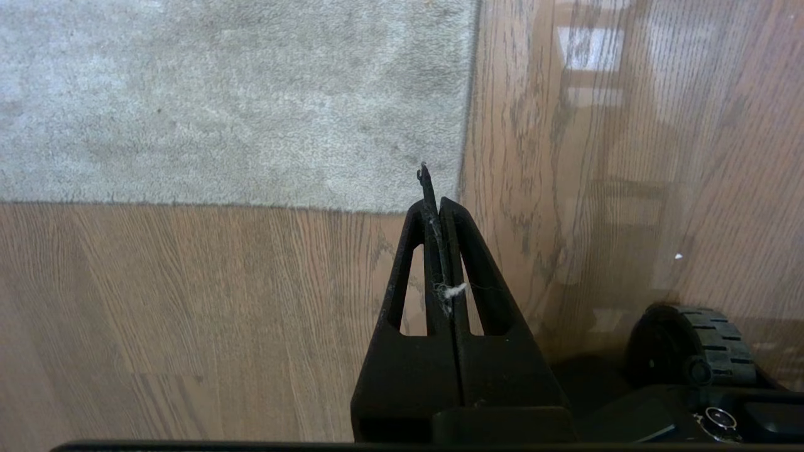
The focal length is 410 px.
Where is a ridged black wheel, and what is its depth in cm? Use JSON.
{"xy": [688, 349], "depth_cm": 44.5}
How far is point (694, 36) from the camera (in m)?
0.405
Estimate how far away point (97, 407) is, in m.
0.676
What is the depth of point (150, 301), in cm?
57.6
